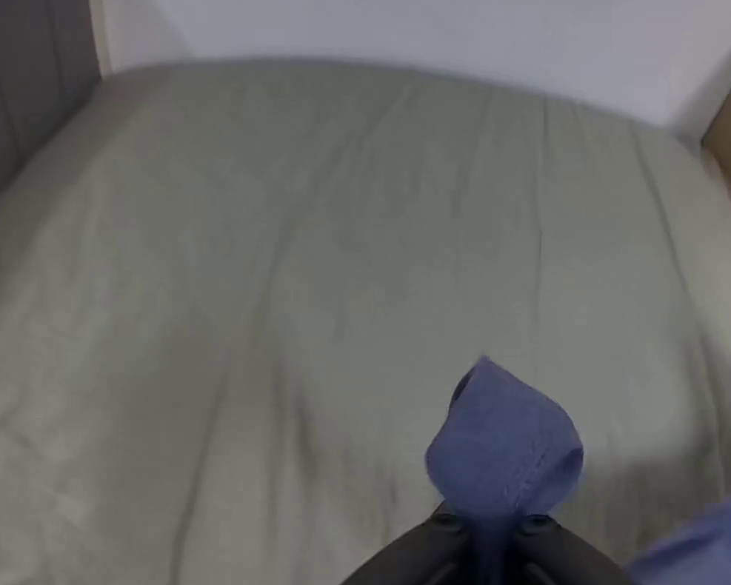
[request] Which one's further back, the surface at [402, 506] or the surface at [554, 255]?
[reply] surface at [554, 255]
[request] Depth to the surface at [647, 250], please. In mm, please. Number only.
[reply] 492
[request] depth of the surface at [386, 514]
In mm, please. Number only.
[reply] 293
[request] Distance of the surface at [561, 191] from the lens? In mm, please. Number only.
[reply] 562
